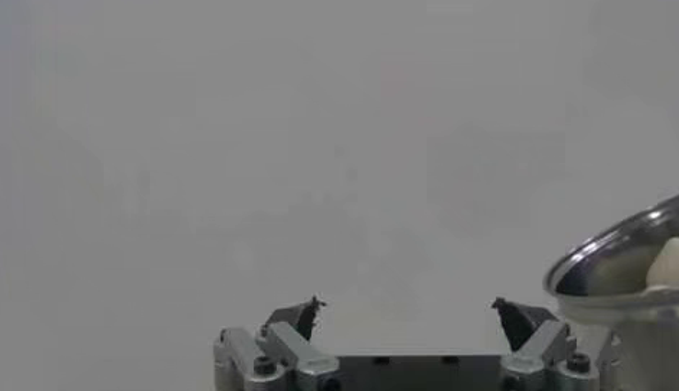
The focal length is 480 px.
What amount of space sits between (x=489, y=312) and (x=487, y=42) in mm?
330

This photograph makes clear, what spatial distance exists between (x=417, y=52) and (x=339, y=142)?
0.14m

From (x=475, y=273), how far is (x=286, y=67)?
1.119 ft

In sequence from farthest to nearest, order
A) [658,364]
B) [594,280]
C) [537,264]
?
[537,264], [594,280], [658,364]

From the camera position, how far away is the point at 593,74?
554 mm

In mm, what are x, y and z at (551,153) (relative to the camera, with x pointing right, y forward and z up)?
(260, 564, 51)

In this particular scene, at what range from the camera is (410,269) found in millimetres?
582

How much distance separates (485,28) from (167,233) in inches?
18.04

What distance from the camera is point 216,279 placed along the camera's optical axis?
596mm

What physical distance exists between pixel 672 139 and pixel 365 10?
0.41m

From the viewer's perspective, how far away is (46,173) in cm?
60.6

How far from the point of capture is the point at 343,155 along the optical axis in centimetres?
58.1

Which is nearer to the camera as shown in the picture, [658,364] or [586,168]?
[658,364]

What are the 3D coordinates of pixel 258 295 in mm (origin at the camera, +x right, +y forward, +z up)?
(-98, 594, -123)

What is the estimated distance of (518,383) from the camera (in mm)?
141

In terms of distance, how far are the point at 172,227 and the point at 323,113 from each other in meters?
0.23

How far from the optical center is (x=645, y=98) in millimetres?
549

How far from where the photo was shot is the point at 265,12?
580 millimetres

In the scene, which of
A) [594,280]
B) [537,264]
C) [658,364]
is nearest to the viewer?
[658,364]

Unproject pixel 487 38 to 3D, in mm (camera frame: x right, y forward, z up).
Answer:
(180, 564, 190)

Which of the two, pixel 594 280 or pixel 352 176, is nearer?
pixel 594 280

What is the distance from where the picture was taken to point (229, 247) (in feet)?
1.95
